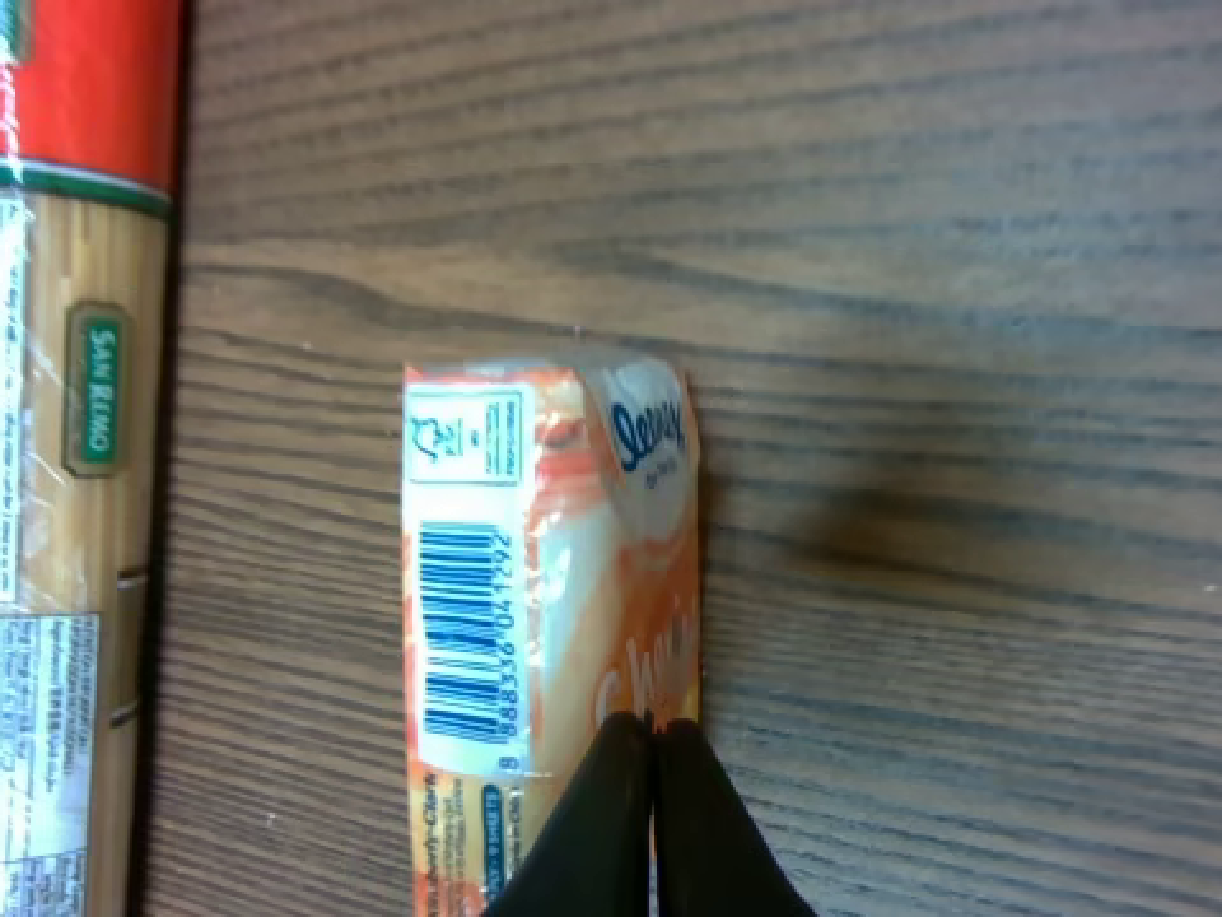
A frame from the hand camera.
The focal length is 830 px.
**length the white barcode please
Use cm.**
2.9 cm

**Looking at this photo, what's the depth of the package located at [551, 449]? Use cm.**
9.2 cm

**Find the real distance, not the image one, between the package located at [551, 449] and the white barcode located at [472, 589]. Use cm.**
1.8 cm

